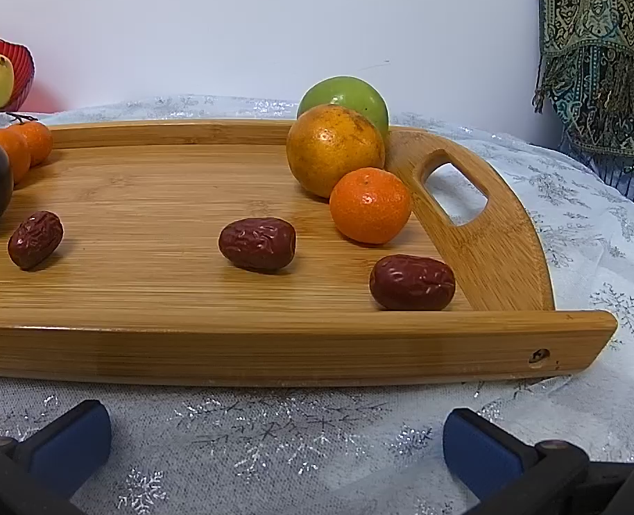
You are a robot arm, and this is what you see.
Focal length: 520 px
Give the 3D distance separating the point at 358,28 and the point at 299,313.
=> About 605 millimetres, straight-line.
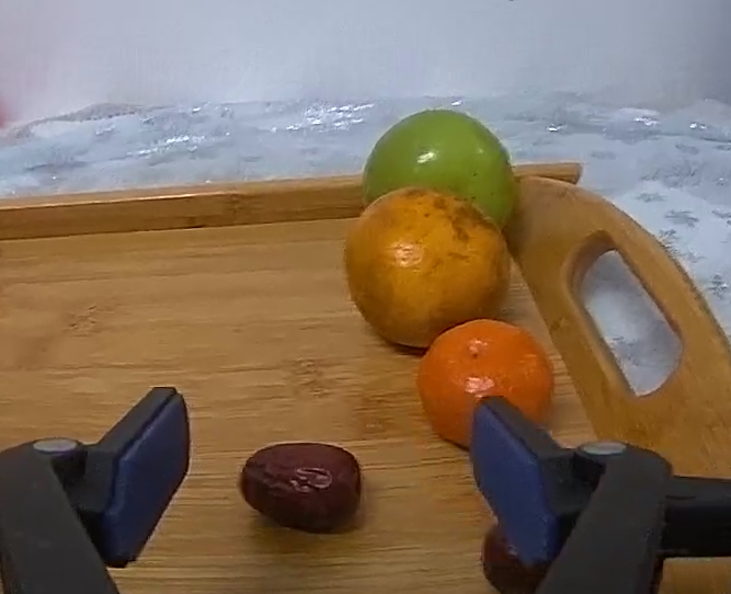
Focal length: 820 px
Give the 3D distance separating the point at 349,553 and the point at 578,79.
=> About 585 millimetres, straight-line.
